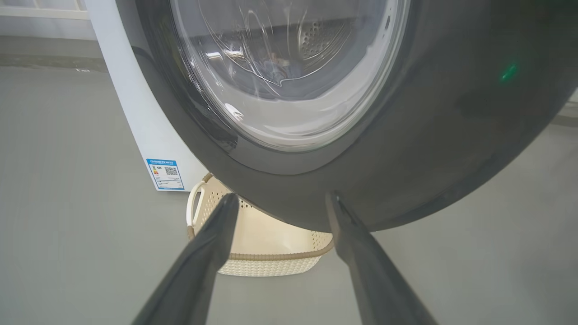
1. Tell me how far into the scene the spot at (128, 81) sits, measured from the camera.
383 mm
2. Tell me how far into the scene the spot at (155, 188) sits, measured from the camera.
599 mm
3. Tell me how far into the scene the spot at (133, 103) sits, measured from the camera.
410 mm
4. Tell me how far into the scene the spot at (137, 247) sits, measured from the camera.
478 mm
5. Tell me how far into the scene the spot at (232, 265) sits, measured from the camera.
392 mm
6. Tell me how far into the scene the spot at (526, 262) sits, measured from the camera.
563 mm
